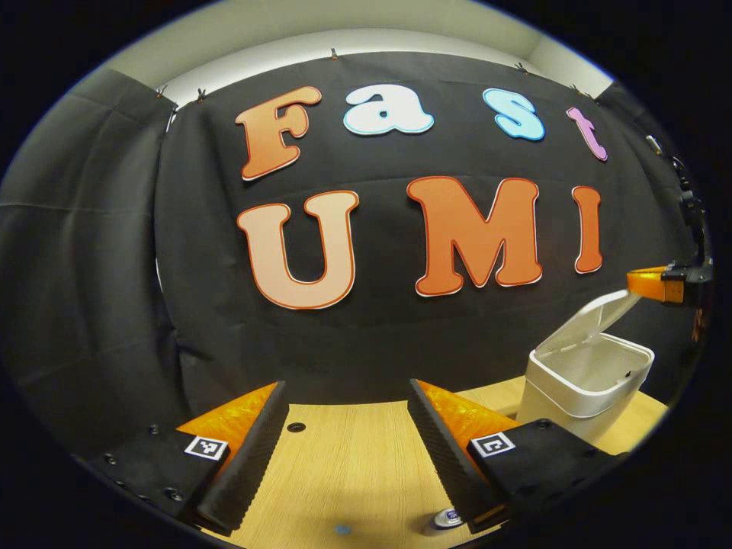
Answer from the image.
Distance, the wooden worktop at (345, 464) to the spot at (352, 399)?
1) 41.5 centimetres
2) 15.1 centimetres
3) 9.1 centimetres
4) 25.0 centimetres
4) 25.0 centimetres
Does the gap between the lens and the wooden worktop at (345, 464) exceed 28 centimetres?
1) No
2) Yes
2) Yes
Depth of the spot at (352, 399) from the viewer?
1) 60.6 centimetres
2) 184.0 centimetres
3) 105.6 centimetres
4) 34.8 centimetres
1) 60.6 centimetres
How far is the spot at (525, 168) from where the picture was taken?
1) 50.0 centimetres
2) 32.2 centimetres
1) 50.0 centimetres
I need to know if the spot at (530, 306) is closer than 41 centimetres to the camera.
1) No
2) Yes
1) No
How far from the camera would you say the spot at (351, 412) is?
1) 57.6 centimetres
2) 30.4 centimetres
1) 57.6 centimetres
